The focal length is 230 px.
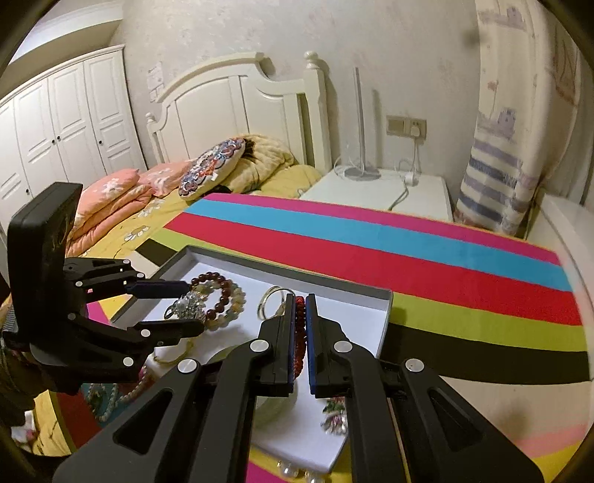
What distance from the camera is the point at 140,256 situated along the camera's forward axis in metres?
0.375

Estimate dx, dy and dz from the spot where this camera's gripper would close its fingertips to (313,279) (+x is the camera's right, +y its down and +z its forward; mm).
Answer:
(14, -2, 108)

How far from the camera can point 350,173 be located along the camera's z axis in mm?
890

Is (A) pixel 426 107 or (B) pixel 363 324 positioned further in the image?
(A) pixel 426 107

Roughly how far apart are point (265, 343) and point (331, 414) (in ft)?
0.364

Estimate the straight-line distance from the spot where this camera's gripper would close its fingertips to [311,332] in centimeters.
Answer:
3.7

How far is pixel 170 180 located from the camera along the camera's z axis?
3.912 ft

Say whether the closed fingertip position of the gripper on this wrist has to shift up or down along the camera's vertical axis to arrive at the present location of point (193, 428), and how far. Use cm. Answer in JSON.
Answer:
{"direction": "down", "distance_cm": 2.1}

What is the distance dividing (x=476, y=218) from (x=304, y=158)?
0.813m

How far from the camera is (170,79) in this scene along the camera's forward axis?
114.9cm

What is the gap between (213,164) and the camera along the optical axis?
2.734 ft

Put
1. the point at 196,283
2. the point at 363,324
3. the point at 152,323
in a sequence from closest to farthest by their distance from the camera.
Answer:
the point at 152,323 < the point at 363,324 < the point at 196,283

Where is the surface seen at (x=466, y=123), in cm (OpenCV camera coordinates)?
(67.1, -49.2, 63.2)

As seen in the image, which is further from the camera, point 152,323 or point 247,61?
point 247,61

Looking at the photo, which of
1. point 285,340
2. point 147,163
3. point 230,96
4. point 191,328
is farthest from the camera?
point 147,163

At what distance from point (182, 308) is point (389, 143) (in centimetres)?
97.3

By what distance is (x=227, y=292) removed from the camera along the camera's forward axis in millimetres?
249

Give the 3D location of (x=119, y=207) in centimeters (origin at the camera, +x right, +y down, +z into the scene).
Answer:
(-100.5, -21.6, 98.6)

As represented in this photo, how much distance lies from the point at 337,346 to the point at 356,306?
0.510 ft

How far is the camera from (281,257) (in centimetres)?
31.7

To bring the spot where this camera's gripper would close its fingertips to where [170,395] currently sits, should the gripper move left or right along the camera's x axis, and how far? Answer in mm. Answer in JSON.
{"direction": "left", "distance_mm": 43}

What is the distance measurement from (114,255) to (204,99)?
39.90 inches

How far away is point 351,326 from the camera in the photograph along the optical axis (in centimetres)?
21.1

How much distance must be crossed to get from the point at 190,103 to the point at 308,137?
0.857 meters

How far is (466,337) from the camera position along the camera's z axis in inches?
6.78

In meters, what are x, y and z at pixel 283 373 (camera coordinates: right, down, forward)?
(-0.005, 0.045, 0.072)

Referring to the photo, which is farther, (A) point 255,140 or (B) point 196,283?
(A) point 255,140
